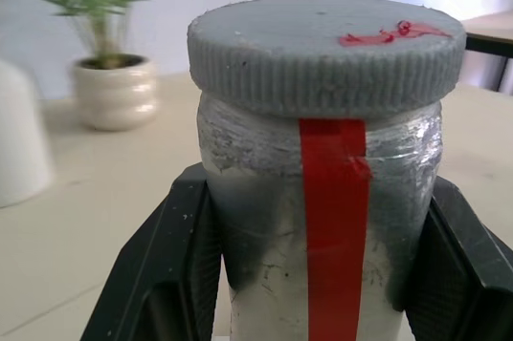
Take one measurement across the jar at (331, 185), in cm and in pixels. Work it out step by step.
Real size ≈ 4.1 cm
Endpoints: (209, 185), (432, 185)
Size in pixels = 432 - 209 = 223 px
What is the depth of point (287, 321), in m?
0.073
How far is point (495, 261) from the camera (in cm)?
6.0
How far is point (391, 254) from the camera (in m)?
0.067
